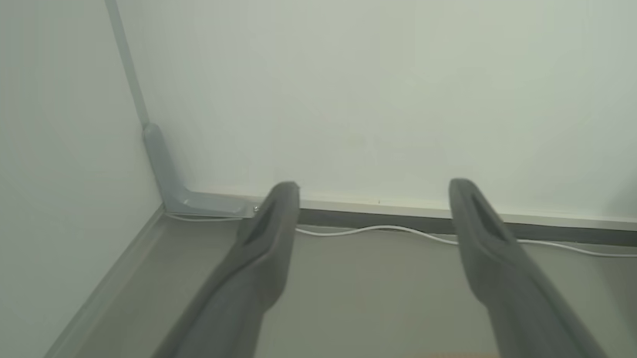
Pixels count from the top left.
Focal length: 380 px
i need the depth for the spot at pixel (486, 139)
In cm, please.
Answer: about 66.5 cm
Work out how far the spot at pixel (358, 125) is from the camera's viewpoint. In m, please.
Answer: about 0.699 m
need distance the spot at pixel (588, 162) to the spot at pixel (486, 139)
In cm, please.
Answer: about 21.2 cm
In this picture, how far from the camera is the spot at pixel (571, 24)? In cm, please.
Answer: about 51.7 cm
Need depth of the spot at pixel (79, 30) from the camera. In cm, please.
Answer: about 56.7 cm
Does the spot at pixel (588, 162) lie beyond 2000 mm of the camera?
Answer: no
